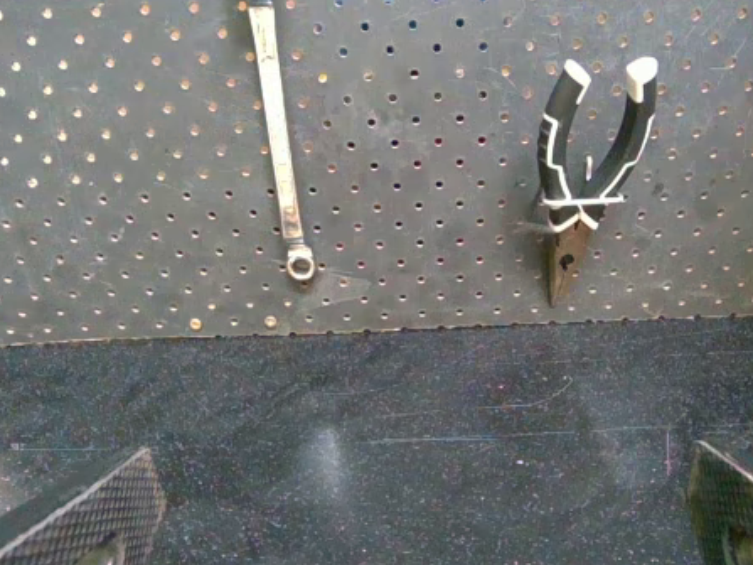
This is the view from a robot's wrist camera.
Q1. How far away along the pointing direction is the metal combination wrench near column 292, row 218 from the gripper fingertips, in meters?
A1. around 0.244 meters

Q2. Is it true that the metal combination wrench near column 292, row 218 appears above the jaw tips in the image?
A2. yes

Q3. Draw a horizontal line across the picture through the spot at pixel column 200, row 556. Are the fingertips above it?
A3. yes

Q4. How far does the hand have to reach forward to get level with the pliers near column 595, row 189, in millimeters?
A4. around 230 millimeters

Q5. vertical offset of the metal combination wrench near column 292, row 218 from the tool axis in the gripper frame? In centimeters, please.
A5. down 4.5 centimeters

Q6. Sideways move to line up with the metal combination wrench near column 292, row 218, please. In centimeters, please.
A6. left 8.9 centimeters

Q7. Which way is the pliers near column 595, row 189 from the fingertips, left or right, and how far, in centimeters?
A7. right 8.9 centimeters

